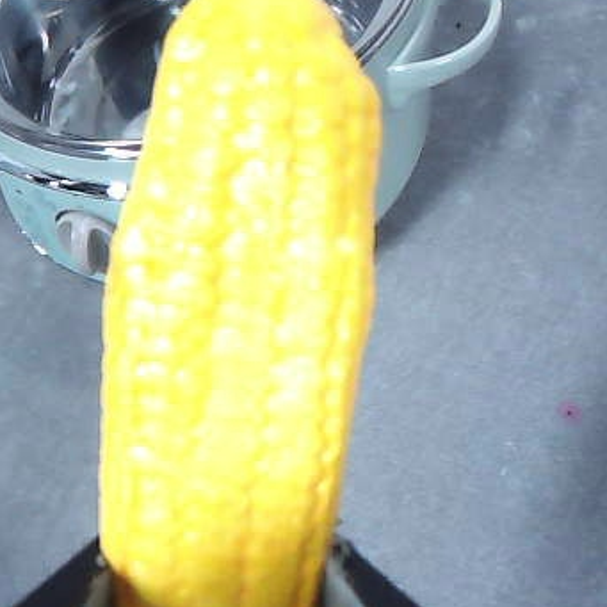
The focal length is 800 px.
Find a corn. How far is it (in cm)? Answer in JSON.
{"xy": [241, 266], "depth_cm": 10.6}
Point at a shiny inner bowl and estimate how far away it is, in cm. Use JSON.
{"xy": [52, 57], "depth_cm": 46.6}
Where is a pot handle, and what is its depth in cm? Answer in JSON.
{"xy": [415, 75], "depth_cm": 35.2}
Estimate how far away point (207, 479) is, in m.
0.11
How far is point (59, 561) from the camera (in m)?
0.41
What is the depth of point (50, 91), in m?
0.47
